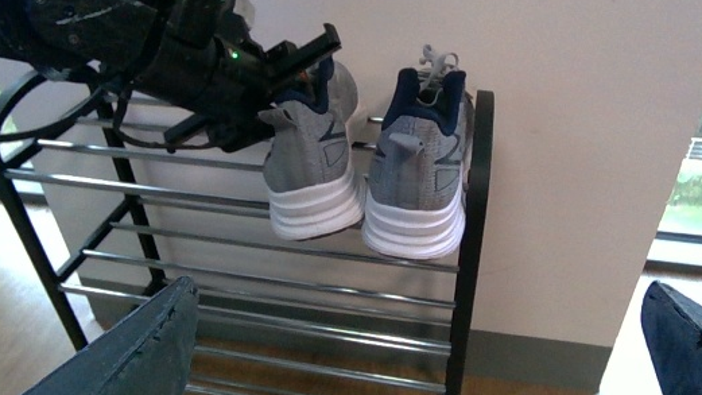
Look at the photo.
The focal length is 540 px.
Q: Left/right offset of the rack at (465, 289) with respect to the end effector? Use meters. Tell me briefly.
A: About 0.075 m right, I think.
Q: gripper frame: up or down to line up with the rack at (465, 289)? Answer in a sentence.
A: Shift down.
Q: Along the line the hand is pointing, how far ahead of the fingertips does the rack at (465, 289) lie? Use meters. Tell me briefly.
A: Roughly 0.309 m.
